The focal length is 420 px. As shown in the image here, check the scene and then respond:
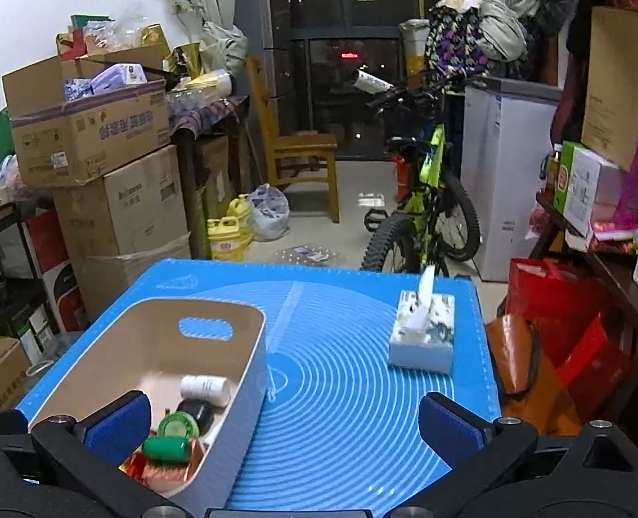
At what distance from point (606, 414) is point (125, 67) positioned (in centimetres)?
158.2

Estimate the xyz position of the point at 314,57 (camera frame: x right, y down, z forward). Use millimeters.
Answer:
(-13, -1608, 3086)

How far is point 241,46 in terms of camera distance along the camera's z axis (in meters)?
1.865

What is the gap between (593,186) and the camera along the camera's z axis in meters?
0.915

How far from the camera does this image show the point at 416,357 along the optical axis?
22.37 inches

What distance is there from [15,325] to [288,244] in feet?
4.223

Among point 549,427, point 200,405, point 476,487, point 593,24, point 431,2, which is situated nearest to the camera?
point 476,487

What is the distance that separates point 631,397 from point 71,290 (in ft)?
5.378

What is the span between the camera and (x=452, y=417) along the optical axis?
0.106 metres

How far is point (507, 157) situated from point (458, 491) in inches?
63.37

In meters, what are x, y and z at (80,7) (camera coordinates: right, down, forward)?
(-1.143, -1.294, 1.570)

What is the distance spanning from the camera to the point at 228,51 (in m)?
1.837

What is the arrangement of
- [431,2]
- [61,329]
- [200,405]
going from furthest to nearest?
1. [431,2]
2. [61,329]
3. [200,405]

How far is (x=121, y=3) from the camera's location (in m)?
1.768

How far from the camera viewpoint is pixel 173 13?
187.0cm

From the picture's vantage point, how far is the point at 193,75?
1.913 meters

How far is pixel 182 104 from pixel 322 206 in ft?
4.088

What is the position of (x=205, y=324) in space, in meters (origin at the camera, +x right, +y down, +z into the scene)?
(-0.162, 0.093, 0.579)

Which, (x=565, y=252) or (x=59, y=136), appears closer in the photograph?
(x=59, y=136)

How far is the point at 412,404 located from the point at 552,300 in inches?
30.86

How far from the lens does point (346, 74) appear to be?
3.127m

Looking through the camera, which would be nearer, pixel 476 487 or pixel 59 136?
pixel 476 487

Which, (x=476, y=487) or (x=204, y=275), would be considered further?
(x=204, y=275)
